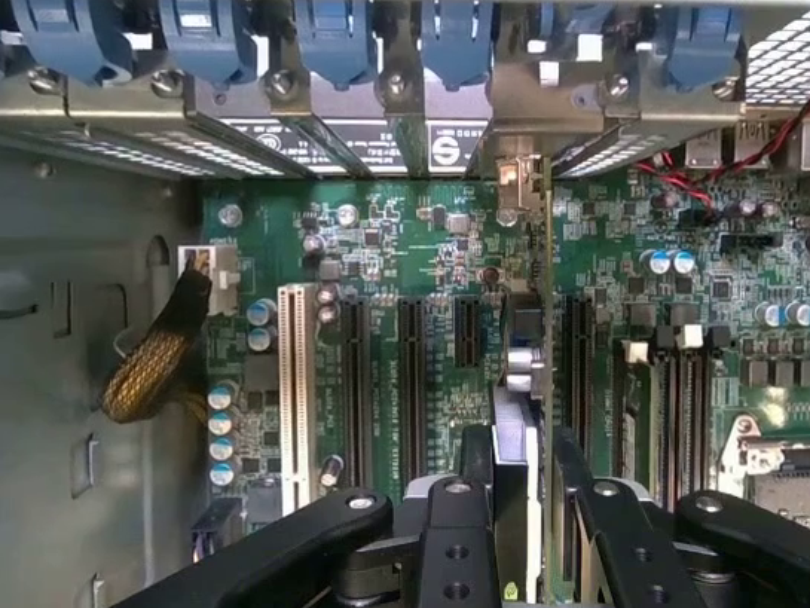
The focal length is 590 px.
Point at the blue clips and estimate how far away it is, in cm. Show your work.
Pixel: (457, 36)
Opposite edges: (419, 43), (489, 45)
Apparent size = √((489 − 419)² + (45 − 43)²) = 70 px
Physical size ≈ 1.1 cm
Depth = focal length × physical size ÷ apparent size = 590 × 1.1 ÷ 70 = 9.3 cm
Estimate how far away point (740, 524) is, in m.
0.10
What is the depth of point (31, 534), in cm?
13.3
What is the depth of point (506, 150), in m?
0.15
